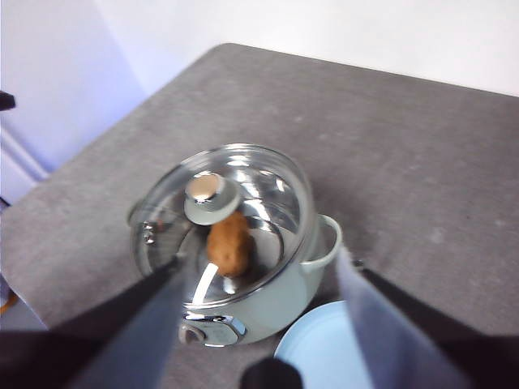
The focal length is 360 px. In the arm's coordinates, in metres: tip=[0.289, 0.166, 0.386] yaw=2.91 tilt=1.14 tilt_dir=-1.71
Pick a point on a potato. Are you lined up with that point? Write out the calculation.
Potato: at (230, 243)
Where the gripper would land, going straight down: below the picture
Offset right in the picture ≈ -0.094 m
Offset up in the picture ≈ 0.205 m
Picture right, in the arm's axes = (cos(yaw), sin(yaw)) = (cos(2.91), sin(2.91)) = (-0.973, 0.230)
Picture up, in the arm's axes = (-sin(yaw), cos(yaw)) = (-0.230, -0.973)
Move = offset right * picture right + offset up * picture up = -0.094 * (-0.973, 0.230) + 0.205 * (-0.230, -0.973) = (0.044, -0.221) m
New position = tip + move = (0.289, 0.166) + (0.044, -0.221) = (0.333, -0.055) m
Distance to move = sqrt(0.044^2 + (-0.221)^2) = 0.225 m
Lined up (within 0.02 m)? 0.225 >= 0.02, so no
